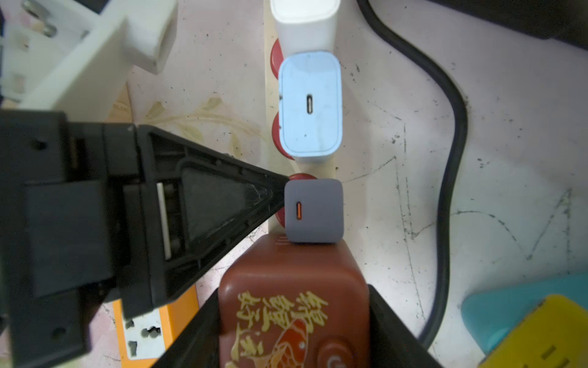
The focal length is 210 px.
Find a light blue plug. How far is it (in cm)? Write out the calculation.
Pixel: (309, 78)
Edge pixels: (279, 107), (341, 106)
Span in pixels = sqrt((341 - 279)^2 + (107 - 106)^2) = 62 px
True span: about 2.8 cm
Depth = focal length * true span / span in pixels = 210 * 2.8 / 62 = 9.5 cm
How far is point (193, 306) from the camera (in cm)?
17.1
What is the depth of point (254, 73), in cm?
17.3
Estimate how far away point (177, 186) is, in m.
0.089
